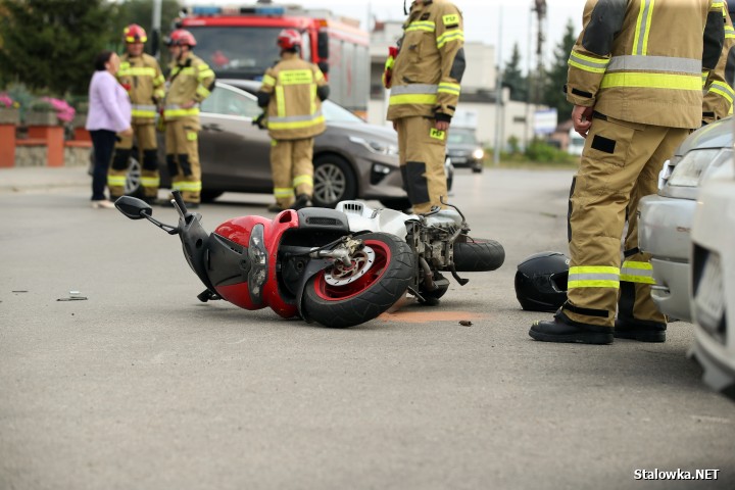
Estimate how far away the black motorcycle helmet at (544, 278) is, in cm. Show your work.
Opposite edges: (542, 252), (542, 312)
True size ~ 33.0 cm
Size in pixels = 312 - 252 = 60 px
Focal length ~ 1320 px
Depth = focal length * true size / size in pixels = 1320 * 33.0 / 60 = 726.0 cm
